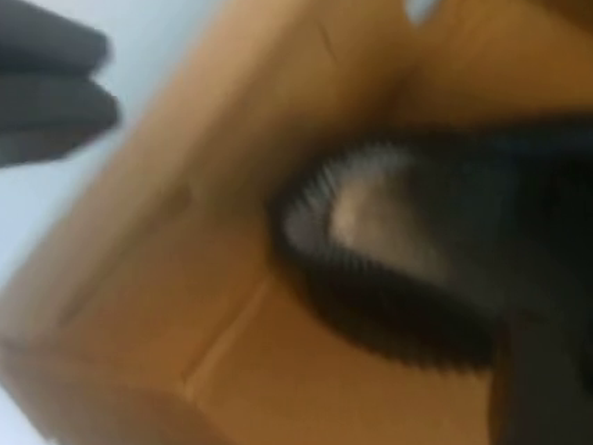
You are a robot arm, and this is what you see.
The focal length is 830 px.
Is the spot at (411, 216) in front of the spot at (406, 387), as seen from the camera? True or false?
true
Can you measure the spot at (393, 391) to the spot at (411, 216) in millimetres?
89
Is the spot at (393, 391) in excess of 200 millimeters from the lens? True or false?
true
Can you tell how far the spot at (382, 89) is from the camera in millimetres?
335
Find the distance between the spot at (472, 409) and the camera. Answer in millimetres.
296
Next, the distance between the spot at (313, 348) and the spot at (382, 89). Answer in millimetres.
107
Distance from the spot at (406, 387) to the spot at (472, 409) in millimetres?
25
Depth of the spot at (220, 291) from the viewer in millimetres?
322
